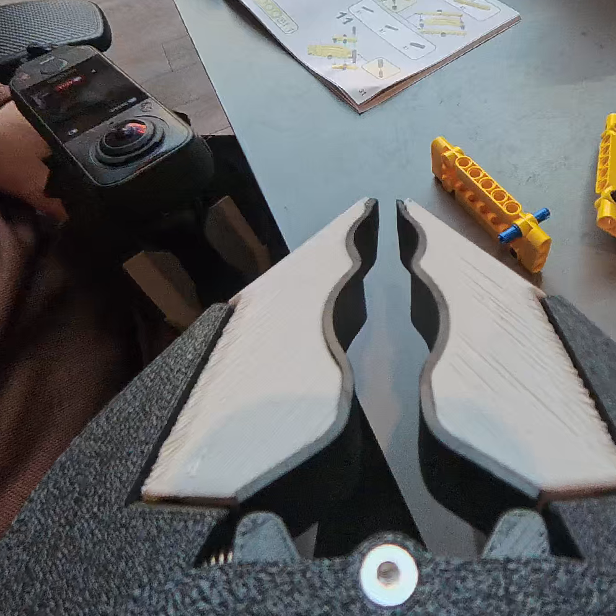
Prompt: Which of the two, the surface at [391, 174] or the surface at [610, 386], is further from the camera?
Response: surface at [391, 174]

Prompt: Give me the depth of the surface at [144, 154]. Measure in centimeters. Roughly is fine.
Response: 19

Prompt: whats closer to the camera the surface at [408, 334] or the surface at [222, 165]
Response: surface at [408, 334]

